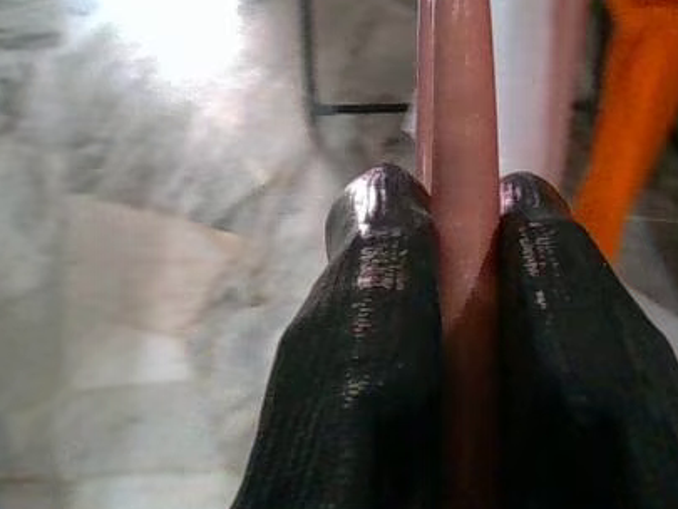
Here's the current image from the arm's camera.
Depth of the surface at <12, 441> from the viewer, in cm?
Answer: 86.2
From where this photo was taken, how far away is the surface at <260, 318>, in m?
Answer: 0.927
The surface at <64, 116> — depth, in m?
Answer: 1.217
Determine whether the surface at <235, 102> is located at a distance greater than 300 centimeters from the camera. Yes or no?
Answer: No
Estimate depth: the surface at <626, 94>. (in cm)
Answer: 61.6
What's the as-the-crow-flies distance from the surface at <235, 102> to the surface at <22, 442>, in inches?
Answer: 25.0
